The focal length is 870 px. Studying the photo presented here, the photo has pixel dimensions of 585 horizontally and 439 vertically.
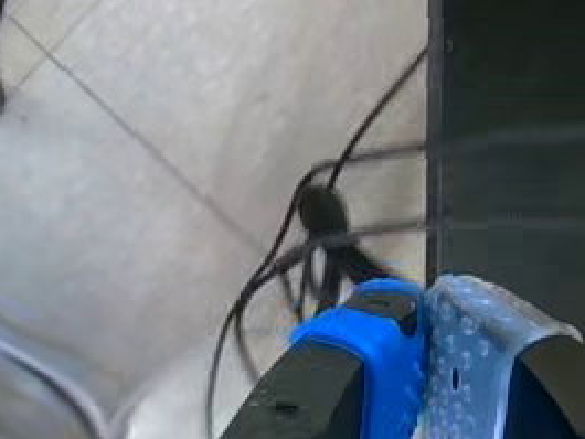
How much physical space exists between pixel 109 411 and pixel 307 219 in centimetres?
50.9

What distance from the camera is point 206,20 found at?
0.84m

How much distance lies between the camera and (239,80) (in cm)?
84.5

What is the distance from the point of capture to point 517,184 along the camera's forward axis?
0.34 metres

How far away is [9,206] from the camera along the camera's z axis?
0.85 metres

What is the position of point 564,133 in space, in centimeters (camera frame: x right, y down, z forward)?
(10.7, -3.4, 33.8)

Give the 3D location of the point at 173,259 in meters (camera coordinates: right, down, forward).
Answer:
(-0.114, 0.039, 0.850)

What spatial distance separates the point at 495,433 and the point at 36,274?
31.56 inches

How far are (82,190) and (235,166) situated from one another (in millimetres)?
147

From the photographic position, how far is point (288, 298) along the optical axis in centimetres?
81.8

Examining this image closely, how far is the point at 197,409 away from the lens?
0.85 metres

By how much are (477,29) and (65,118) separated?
1.922 feet

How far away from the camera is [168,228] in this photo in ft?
2.79

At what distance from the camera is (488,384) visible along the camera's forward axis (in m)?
0.10

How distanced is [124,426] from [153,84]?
1.093 ft

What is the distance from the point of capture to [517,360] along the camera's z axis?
0.309 ft

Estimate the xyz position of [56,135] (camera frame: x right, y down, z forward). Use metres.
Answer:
(-0.223, -0.079, 0.851)

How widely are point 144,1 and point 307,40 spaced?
0.16 m
